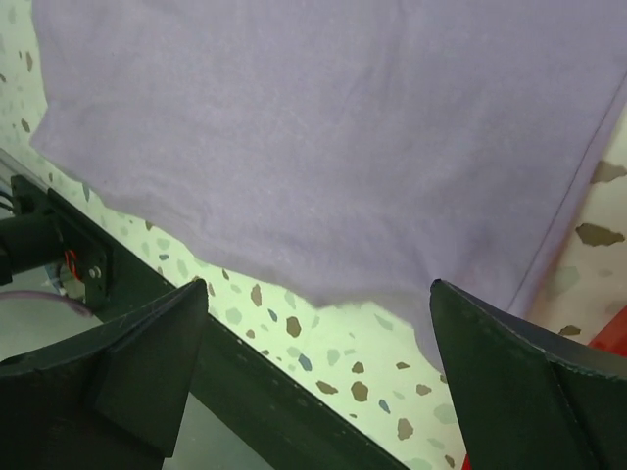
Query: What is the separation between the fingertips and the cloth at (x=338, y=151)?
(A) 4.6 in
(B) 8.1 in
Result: A
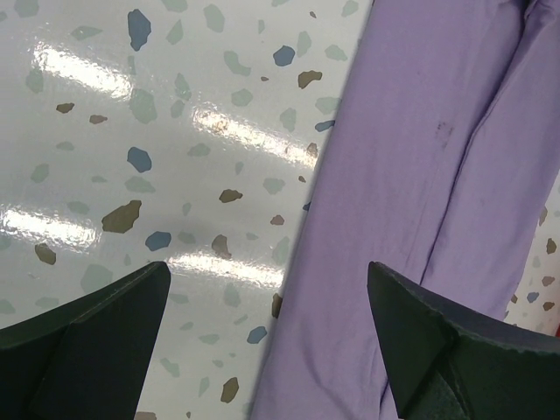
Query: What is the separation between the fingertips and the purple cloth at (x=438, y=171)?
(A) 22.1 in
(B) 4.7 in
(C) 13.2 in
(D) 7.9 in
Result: D
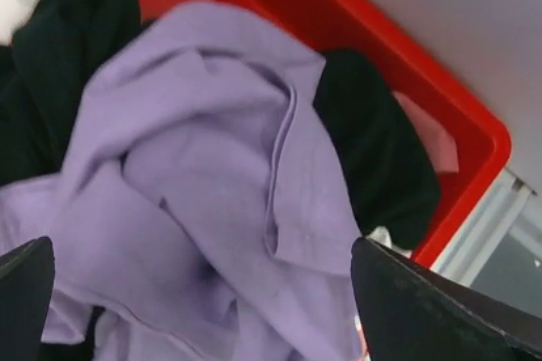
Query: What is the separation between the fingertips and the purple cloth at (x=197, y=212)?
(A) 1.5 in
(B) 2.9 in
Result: B
